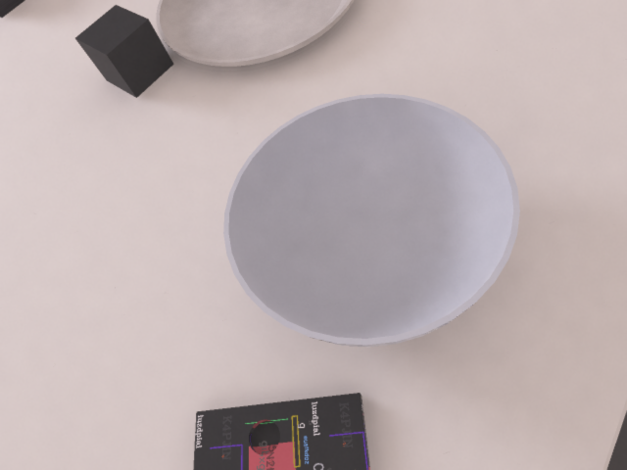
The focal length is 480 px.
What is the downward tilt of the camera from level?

58 degrees

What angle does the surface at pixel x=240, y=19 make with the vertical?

90 degrees

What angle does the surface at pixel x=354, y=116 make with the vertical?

16 degrees

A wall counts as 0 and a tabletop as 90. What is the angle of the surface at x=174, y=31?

63 degrees

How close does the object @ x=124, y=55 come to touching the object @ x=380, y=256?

7.5 inches

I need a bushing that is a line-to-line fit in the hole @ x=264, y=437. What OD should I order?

0.7 inches

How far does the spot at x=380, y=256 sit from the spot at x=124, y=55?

11.1 inches

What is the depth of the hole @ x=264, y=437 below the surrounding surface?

0.2 inches

